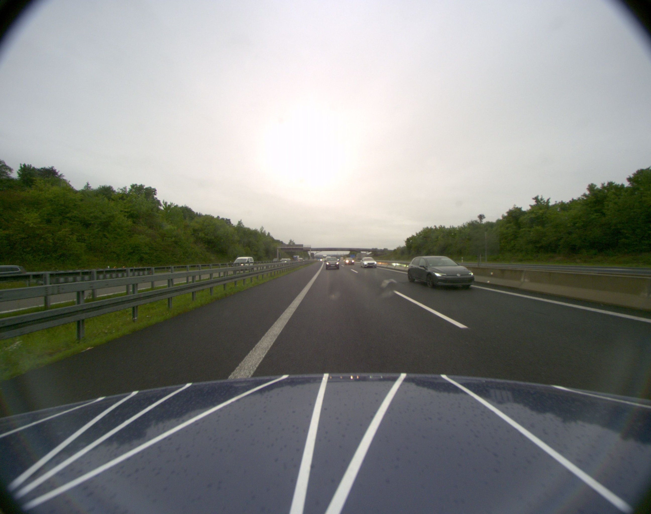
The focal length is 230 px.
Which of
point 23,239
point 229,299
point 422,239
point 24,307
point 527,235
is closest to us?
point 24,307

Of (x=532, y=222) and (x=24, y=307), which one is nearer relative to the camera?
(x=24, y=307)

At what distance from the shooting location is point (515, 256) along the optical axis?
3882 cm

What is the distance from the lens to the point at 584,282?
694 centimetres

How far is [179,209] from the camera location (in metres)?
50.5

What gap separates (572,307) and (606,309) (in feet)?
2.15

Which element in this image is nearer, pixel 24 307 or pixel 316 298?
pixel 24 307

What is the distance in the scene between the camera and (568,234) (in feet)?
104

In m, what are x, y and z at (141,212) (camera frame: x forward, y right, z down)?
(42.71, -34.71, -8.85)

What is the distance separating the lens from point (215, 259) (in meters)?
55.0

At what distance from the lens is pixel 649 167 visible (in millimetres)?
26818

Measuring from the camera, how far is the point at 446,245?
61206 millimetres

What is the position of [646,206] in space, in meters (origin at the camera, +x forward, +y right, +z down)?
(25.28, 35.31, -5.85)

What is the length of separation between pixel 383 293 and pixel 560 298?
5760 mm

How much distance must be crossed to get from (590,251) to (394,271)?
91.6 ft

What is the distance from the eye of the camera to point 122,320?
259 inches

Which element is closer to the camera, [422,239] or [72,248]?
[72,248]

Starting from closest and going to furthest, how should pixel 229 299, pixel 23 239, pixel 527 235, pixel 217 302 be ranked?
pixel 217 302
pixel 229 299
pixel 23 239
pixel 527 235

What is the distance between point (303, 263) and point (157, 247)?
82.7ft

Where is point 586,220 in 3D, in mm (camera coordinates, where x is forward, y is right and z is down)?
(31701, 36041, -5455)

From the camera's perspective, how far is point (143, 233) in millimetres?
37946

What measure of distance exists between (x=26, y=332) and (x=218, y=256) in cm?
5858

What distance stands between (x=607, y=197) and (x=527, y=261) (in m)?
11.7
